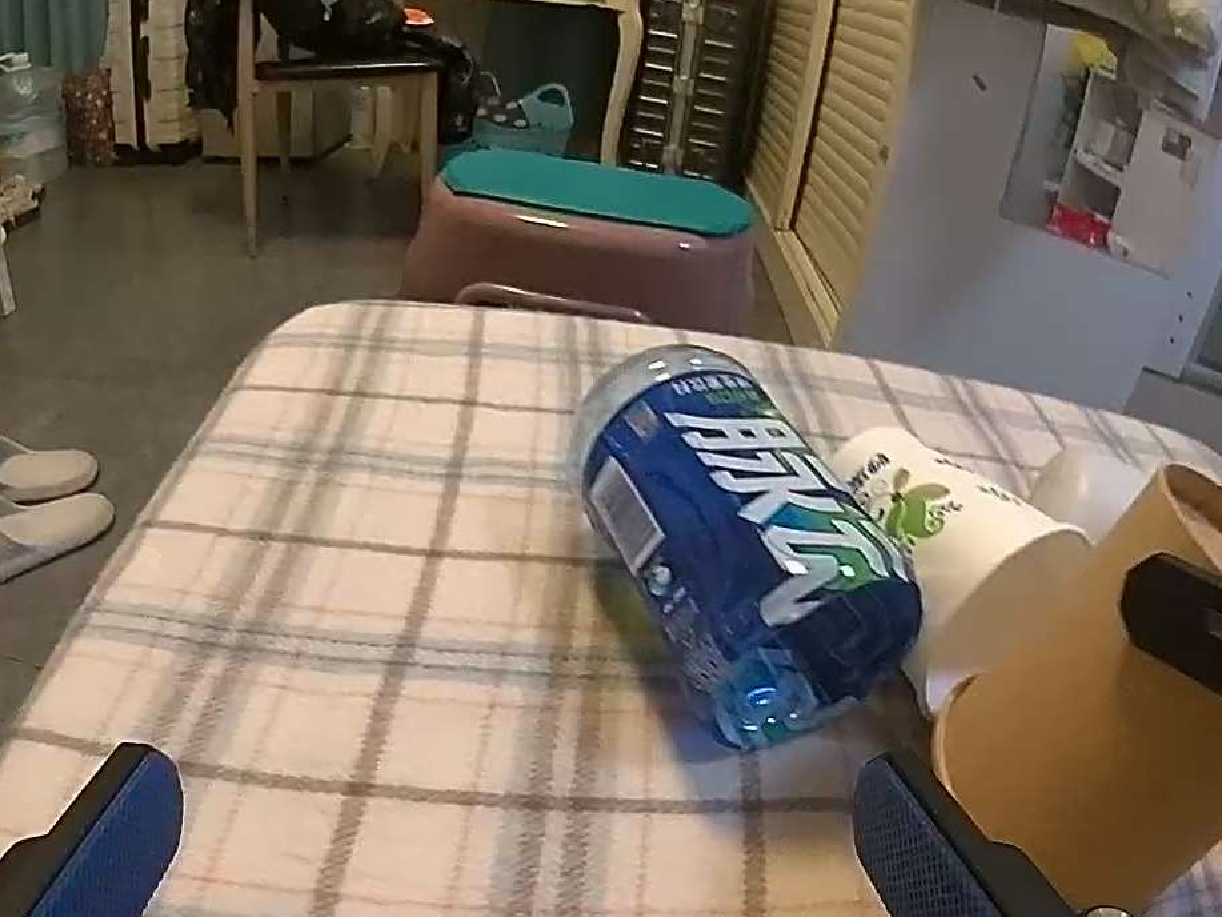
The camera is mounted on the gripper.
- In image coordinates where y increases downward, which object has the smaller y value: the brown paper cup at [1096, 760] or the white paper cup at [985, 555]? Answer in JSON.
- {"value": "the white paper cup"}
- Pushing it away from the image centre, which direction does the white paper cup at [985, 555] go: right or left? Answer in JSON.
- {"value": "right"}
